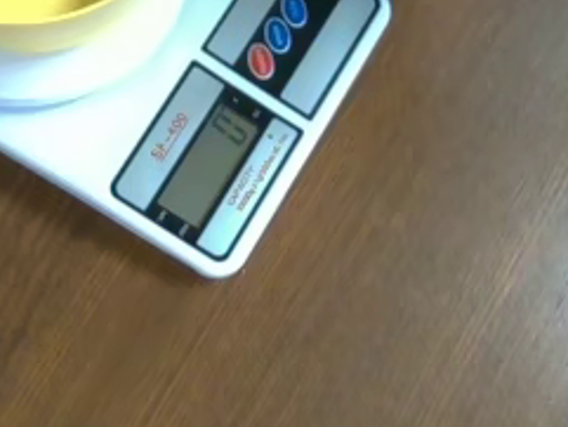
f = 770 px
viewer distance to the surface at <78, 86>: 30.5 centimetres.
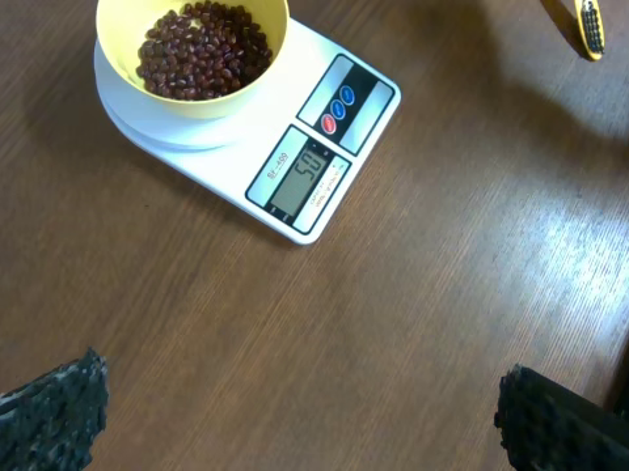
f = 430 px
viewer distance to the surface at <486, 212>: 34.6 centimetres.
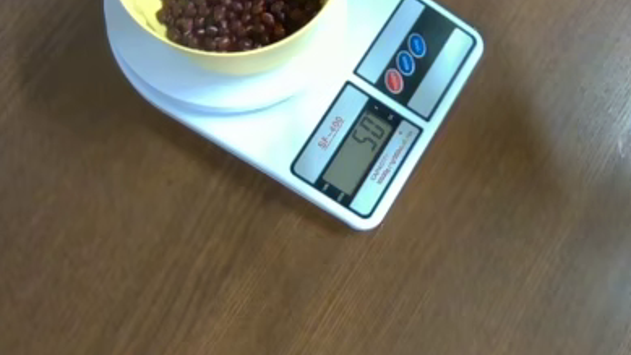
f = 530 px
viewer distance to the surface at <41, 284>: 32.4 centimetres.
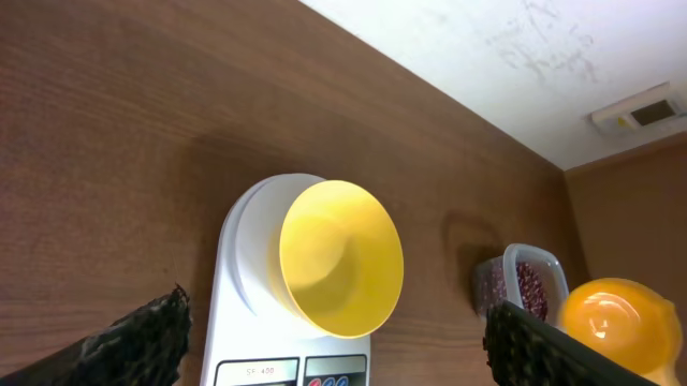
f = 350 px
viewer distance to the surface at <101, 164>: 25.8 centimetres.
